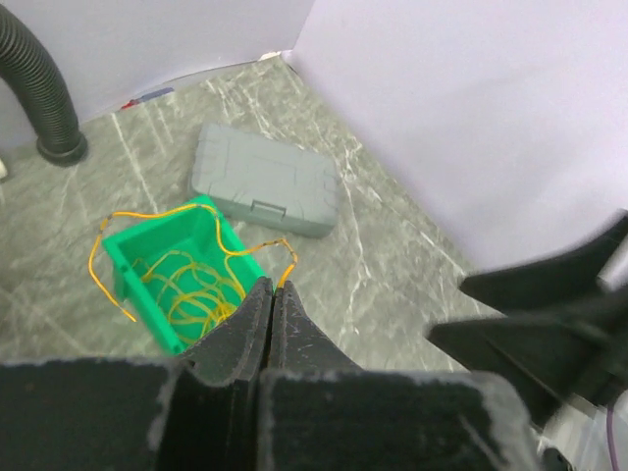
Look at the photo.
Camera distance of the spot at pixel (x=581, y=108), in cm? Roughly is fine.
54 cm.
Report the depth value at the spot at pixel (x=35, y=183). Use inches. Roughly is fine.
18 in.
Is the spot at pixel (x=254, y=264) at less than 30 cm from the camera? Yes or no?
No.
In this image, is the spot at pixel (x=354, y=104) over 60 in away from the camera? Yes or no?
No.
